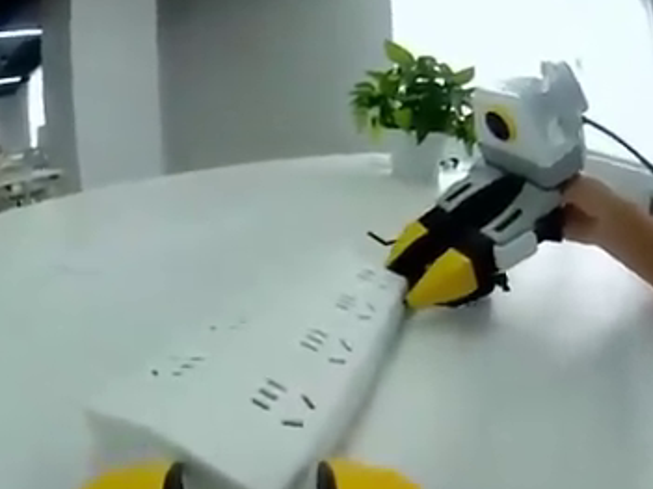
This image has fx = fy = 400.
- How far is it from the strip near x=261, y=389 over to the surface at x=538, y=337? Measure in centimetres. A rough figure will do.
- 21 centimetres
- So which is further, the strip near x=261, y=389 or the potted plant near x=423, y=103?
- The potted plant
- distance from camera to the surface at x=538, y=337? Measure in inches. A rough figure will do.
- 10 inches
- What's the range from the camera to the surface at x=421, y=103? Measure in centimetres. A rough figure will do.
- 92 centimetres
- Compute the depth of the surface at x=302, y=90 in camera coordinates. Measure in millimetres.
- 2631 millimetres
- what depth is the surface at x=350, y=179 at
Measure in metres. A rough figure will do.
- 0.92 metres
